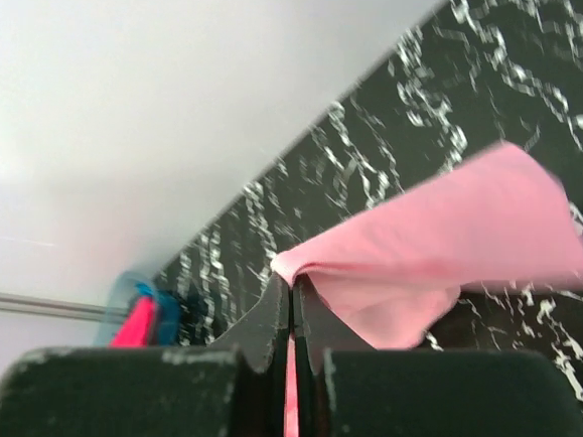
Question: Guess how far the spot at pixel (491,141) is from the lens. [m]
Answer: I'd say 0.432 m.

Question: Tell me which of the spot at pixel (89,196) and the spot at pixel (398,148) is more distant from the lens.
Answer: The more distant is the spot at pixel (89,196).

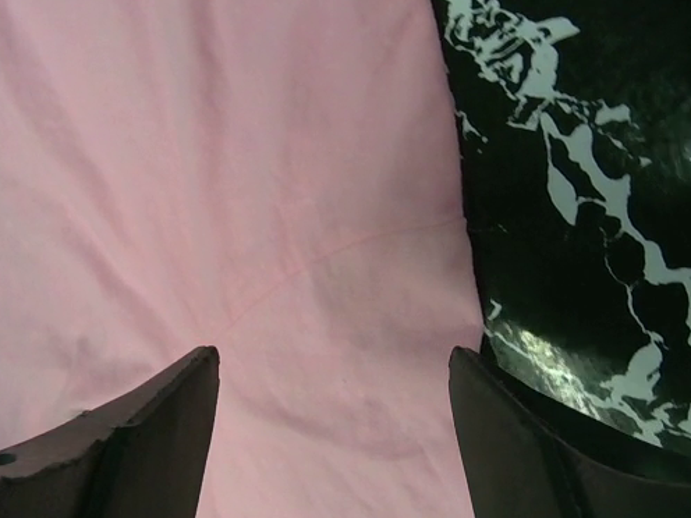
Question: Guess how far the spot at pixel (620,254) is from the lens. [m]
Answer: I'd say 0.144 m.

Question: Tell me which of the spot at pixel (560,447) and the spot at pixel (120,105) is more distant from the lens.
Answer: The more distant is the spot at pixel (120,105).

